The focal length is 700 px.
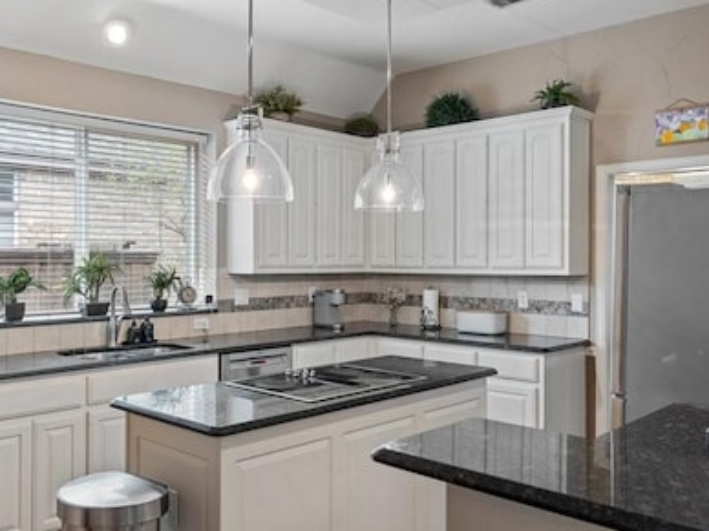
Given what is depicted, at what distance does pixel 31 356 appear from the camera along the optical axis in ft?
12.9

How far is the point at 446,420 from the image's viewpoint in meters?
3.25

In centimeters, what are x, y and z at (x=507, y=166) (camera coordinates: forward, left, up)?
(485, -105, 68)

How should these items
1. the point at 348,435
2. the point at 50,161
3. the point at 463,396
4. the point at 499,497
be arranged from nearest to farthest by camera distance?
the point at 499,497 → the point at 348,435 → the point at 463,396 → the point at 50,161

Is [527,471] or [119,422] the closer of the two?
[527,471]

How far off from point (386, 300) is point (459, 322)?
969 millimetres

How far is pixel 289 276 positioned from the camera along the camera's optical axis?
5.52 metres

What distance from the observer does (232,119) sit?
201 inches

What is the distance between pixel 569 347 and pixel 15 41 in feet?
12.5

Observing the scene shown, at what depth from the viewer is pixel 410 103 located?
5.77 metres

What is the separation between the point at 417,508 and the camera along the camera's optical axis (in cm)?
312

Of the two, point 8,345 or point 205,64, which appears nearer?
point 8,345

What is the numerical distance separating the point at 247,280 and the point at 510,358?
2.03 m

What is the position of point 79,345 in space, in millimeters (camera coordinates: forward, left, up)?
(4234, 1694, -495)

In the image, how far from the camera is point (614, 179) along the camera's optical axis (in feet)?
15.3

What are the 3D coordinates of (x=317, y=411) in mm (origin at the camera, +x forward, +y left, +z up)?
(2555, 139, -537)

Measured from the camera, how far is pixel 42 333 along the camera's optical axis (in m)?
4.08

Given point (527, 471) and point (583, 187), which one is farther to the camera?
point (583, 187)

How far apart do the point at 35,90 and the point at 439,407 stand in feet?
9.77

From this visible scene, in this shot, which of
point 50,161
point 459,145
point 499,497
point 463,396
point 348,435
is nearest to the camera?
point 499,497

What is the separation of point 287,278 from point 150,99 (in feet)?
5.62

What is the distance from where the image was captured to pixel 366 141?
225 inches

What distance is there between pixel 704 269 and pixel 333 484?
1.57 meters
